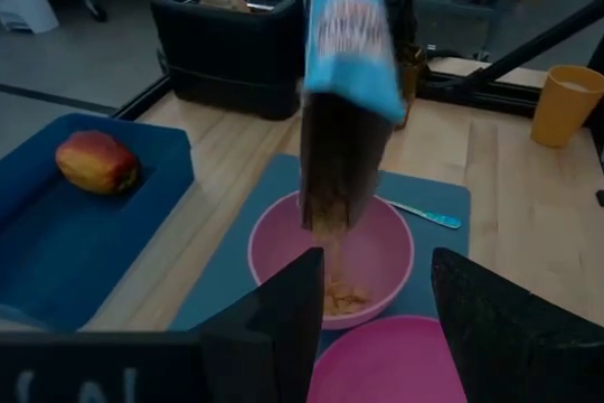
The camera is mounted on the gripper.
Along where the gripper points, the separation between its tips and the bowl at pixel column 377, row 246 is 249 mm.
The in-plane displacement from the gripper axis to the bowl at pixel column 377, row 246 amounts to 16 mm right and 117 mm down.
